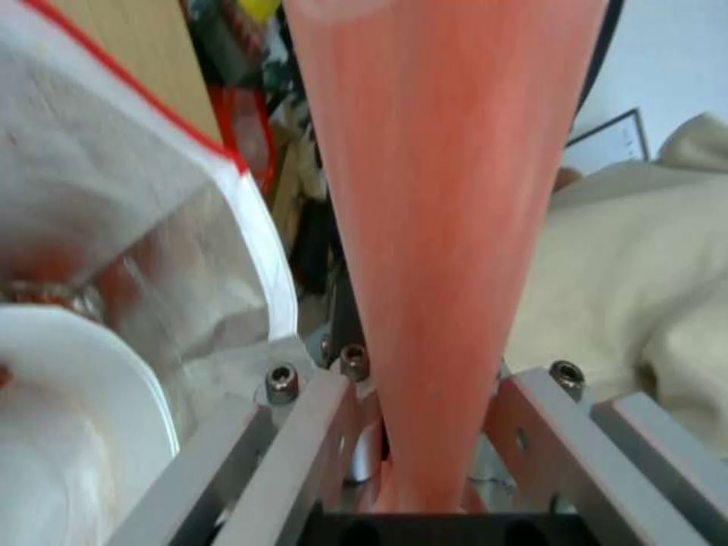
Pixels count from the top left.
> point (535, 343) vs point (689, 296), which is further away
Point (535, 343).
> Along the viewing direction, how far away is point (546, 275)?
About 23 in.
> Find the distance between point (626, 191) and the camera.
About 21 in.
